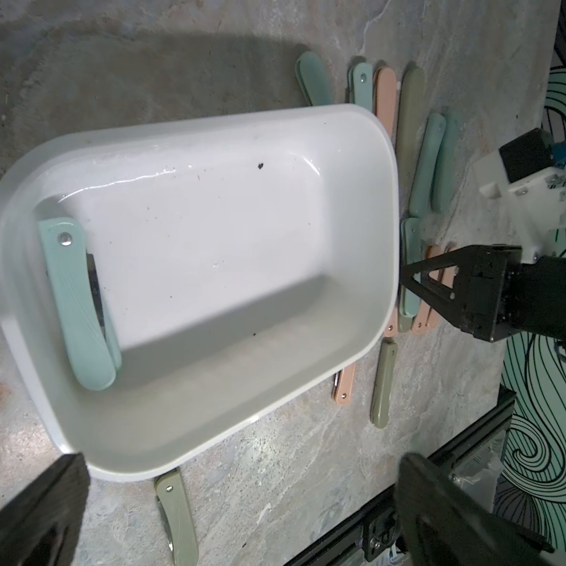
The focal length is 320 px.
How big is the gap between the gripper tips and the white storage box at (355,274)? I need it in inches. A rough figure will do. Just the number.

8

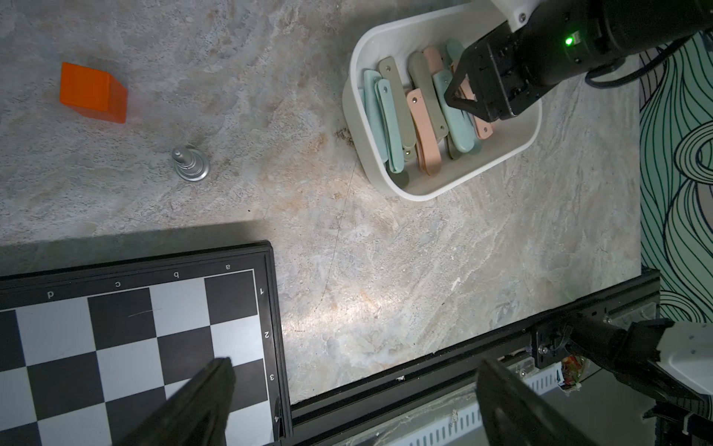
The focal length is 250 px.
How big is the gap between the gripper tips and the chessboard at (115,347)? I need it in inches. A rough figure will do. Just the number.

8

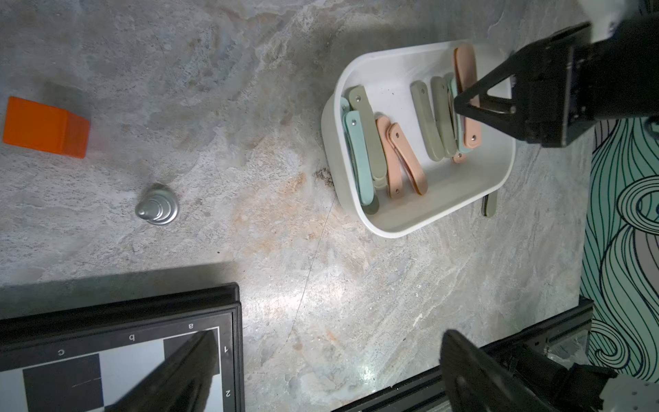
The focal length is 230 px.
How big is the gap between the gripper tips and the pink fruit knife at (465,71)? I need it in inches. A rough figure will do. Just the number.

11

